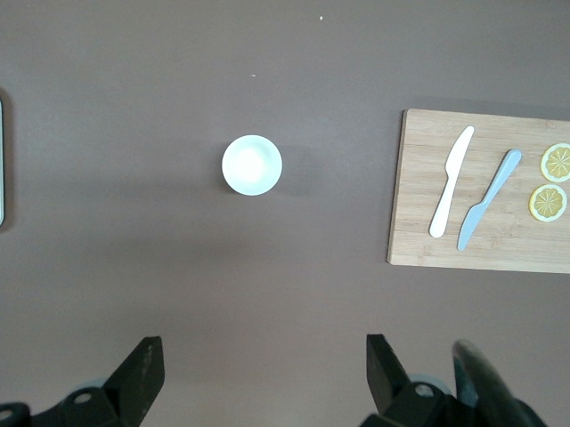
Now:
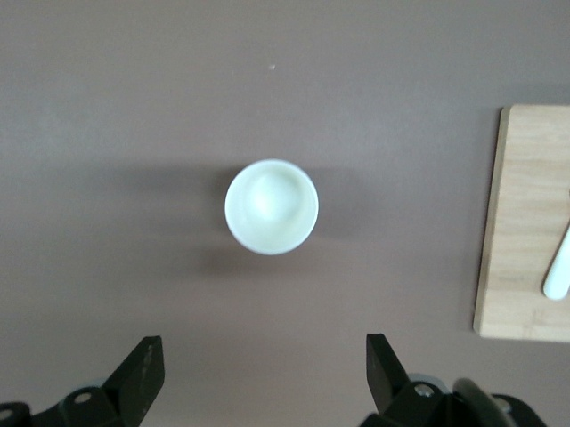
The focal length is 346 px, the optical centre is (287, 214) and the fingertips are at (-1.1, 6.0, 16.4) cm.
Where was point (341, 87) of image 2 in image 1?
[300, 91]
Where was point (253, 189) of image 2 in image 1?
[239, 154]
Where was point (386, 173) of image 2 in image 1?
[329, 150]
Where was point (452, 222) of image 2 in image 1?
[373, 185]
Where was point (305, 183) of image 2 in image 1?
[274, 151]
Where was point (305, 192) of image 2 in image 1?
[274, 157]
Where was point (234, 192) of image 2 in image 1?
[227, 155]
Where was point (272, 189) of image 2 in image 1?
[251, 154]
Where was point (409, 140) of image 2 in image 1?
[344, 129]
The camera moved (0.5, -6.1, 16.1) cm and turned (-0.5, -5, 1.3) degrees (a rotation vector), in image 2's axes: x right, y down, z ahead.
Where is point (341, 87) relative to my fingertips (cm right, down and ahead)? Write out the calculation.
Match in image 1: (300, 91)
Lens distortion: small, but the point shifts too little to triangulate reliably
Estimated depth ≈ 33.7 cm
Right of the camera = (x - centre x) × depth / focal length = (341 - 287) × 33.7 / 346 = 5.3 cm
Down from the camera = (y - centre y) × depth / focal length = (87 - 214) × 33.7 / 346 = -12.4 cm
From the fingertips = (right, down, depth) - fingertips = (5.3, -12.4, 33.7) - (-1.1, 6.0, 16.4) = (6.4, -18.4, 17.3) cm
Between the fingers? no
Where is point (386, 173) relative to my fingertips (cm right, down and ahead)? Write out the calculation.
Match in image 1: (329, 150)
Lens distortion: small
Without the rotation = (329, 150) rotated by (0.5, 5, -1.3) degrees = (359, 145)
Shift in y = 145 - 173 = -28 px
Pixels from centre = 145 - 214 = -69 px
Depth = (focal length × move down - pixels from centre × move ahead) / shift = (346 × (-6.1) - (-69) × 16.1) / (-28) = (-2110.6 - (-1110.9)) / (-28) = -999.7 / (-28) = 35.7 cm
Right of the camera = (x - centre x) × depth / focal length = (386 - 287) × 35.7 / 346 = 10.2 cm
Down from the camera = (y - centre y) × depth / focal length = (173 - 214) × 35.7 / 346 = -4.2 cm
From the fingertips = (right, down, depth) - fingertips = (10.2, -4.2, 35.7) - (-1.1, 6.0, 16.4) = (11.3, -10.2, 19.3) cm
Between the fingers? no
